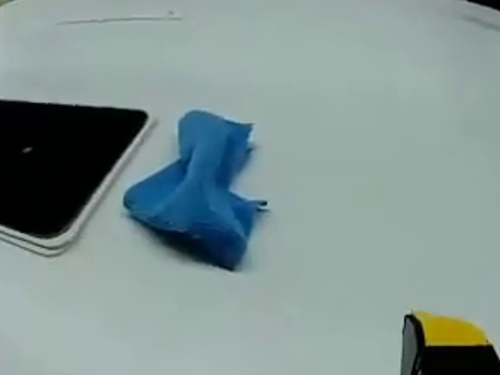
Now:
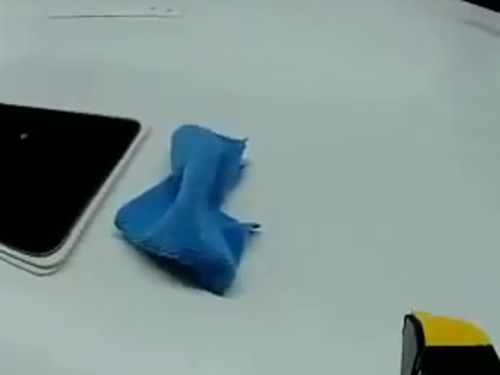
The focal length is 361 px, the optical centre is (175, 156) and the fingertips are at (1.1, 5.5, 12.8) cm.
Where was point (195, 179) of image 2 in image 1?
[202, 161]
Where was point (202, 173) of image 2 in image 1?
[210, 156]
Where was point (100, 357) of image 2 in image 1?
[108, 335]
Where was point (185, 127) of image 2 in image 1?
[192, 113]
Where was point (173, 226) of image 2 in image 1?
[183, 202]
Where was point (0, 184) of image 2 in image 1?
[8, 172]
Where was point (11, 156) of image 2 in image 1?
[17, 148]
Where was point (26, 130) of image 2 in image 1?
[33, 124]
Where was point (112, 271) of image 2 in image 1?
[120, 249]
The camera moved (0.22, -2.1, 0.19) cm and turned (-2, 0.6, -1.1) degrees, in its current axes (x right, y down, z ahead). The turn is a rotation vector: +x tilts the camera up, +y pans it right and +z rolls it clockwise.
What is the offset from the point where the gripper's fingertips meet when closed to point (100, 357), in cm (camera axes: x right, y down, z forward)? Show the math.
Match in image 1: (108, 335)
Lens distortion: too large to triangulate
Estimated depth ~ 16.7 cm
Right of the camera ~ -4.0 cm
Down from the camera ~ 10.6 cm
From the fingertips = (right, down, depth) - fingertips = (-4.0, 10.6, 16.7) - (1.1, 5.5, 12.8) = (-5.1, 5.1, 3.9) cm
Between the fingers? no
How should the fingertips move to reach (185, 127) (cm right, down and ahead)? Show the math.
Match in image 1: (192, 113)
Lens distortion: small
With the camera's turn undone = (192, 113) rotated by (2, -0.6, 1.1) degrees = (189, 100)
Parallax in y = 100 - 127 = -27 px
Pixels from centre = 100 - 156 = -56 px
Depth = (focal length * move down - pixels from centre * move ahead) / parallax = (361 * (-2.1) - (-56) * 0.19) / (-27) = (-758.1 - (-10.64)) / (-27) = -747.46 / (-27) = 27.7 cm
Right of the camera = (x - centre x) * depth / focal length = (185 - 175) * 27.7 / 361 = 0.8 cm
Down from the camera = (y - centre y) * depth / focal length = (127 - 156) * 27.7 / 361 = -2.2 cm
From the fingertips = (right, down, depth) - fingertips = (0.8, -2.2, 27.7) - (1.1, 5.5, 12.8) = (-0.3, -7.7, 14.9) cm
Between the fingers? no
